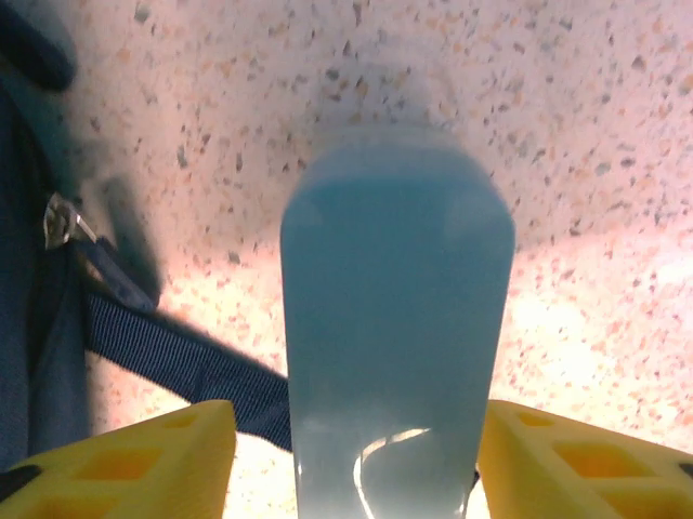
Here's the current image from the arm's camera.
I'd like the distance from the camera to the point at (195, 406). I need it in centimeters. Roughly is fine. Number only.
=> 9
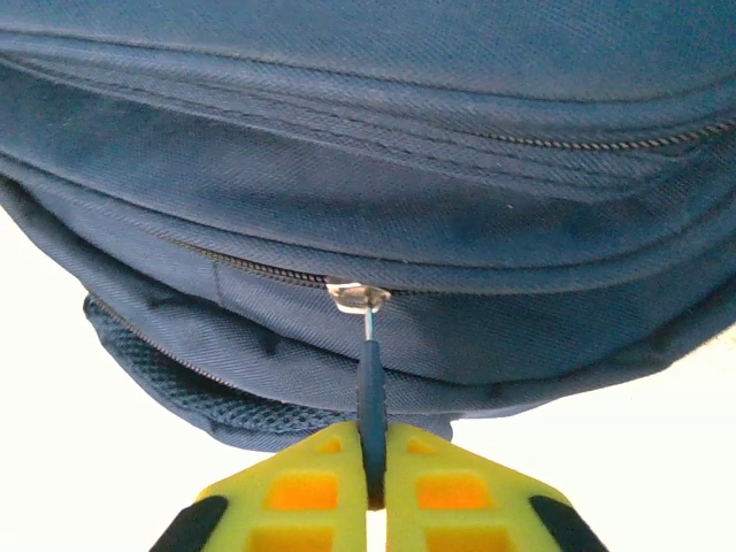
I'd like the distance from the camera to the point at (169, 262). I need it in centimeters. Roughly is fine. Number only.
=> 12
